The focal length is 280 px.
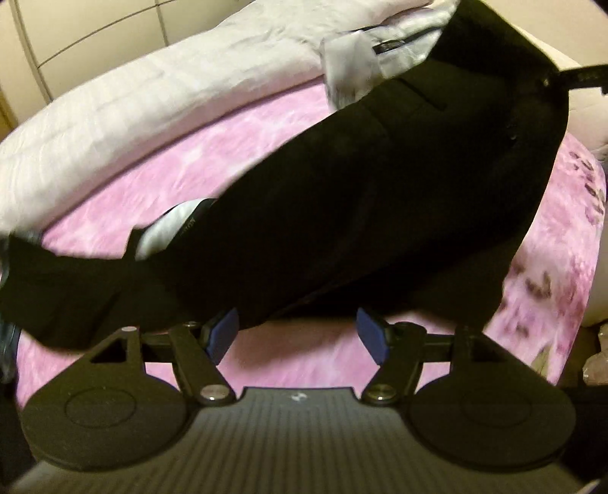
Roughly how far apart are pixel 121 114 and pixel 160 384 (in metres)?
0.633

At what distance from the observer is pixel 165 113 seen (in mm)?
510

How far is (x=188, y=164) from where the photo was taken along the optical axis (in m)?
0.505

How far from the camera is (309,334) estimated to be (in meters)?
0.322

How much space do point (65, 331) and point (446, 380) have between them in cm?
48.1

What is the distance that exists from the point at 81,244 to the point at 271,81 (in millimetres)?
552

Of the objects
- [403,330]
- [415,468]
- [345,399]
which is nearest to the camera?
[415,468]

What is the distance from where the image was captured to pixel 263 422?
52 mm

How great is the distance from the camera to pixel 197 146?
53.6 cm

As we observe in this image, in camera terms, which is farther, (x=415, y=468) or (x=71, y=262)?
(x=71, y=262)

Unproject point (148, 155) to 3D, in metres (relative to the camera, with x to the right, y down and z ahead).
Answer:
(-0.334, -0.206, 0.533)

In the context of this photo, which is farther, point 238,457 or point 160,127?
point 160,127

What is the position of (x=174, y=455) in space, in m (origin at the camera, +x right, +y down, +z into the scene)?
(-0.024, 0.039, 0.039)

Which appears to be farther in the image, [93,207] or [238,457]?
[93,207]

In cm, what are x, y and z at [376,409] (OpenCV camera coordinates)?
(1.8, 3.7, 5.6)

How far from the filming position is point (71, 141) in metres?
0.434

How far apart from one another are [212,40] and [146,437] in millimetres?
958

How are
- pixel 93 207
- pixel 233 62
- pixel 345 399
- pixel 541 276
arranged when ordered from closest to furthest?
pixel 345 399, pixel 541 276, pixel 93 207, pixel 233 62

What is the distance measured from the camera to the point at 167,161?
515mm

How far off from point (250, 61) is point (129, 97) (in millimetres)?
304

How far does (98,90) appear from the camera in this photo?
0.538m

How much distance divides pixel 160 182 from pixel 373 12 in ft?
2.614

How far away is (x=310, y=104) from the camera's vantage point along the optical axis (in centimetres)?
61.8
